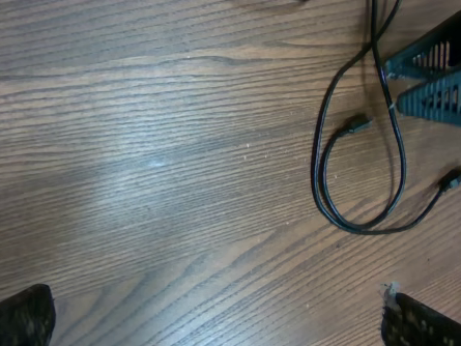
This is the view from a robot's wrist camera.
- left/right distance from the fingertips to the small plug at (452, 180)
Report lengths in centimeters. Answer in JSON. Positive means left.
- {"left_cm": -25.8}
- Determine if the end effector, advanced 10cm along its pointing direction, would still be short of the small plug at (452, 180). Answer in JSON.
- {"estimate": true}
